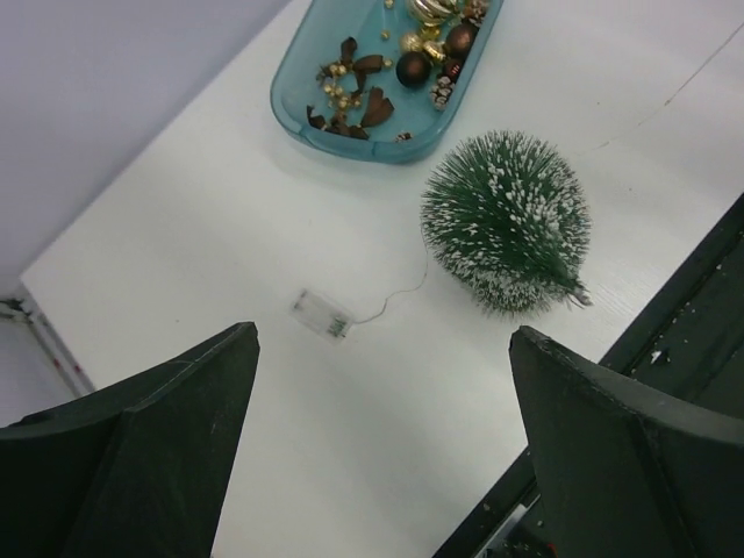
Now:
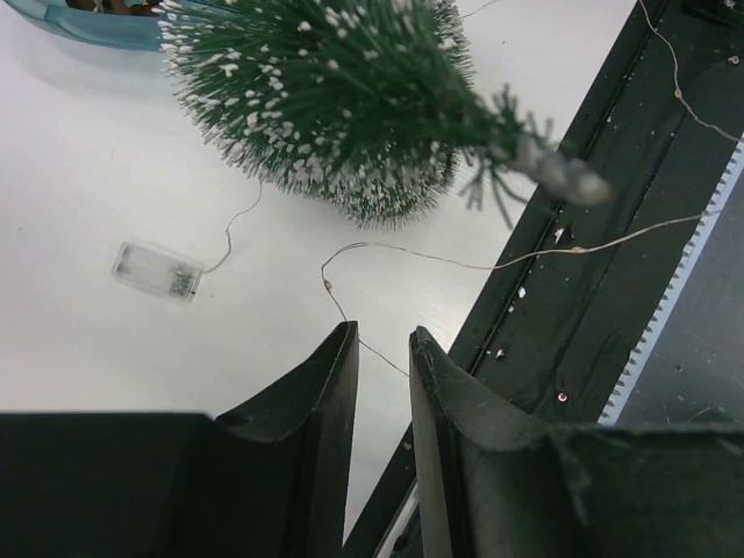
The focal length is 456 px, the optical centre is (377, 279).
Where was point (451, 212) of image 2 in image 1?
[560, 317]
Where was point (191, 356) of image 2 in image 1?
[330, 383]
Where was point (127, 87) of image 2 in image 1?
[331, 179]
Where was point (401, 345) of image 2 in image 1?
[498, 417]
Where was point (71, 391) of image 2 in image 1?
hidden
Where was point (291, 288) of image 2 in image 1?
[417, 350]
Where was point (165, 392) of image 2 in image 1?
[304, 406]
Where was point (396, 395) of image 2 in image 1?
[485, 459]
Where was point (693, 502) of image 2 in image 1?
on the gripper
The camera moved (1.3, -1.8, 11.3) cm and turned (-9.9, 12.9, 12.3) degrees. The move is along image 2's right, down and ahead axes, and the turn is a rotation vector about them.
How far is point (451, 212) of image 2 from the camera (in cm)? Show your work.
Match in image 1: (560, 317)
Lens distortion: small
Corrected for the turn = (560, 317) rotated by (9.9, -12.9, -12.3) degrees = (446, 211)
Disparity in x = 446 - 451 = -5 px, too small to triangulate
Depth by eye ≈ 42.7 cm
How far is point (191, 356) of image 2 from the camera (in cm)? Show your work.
Match in image 1: (330, 383)
Lens distortion: small
Corrected for the turn = (330, 383) rotated by (9.9, -12.9, -12.3) degrees = (241, 324)
Disparity in x = 241 - 191 = 50 px
Pixels from centre = 241 - 377 = -136 px
Depth = (focal length · move right - pixels from centre · move ahead) / disparity = (456 · 1.3 - (-136) · 11.3) / 50 = (592.8 - (-1536.8)) / 50 = 2129.6 / 50 = 42.6 cm
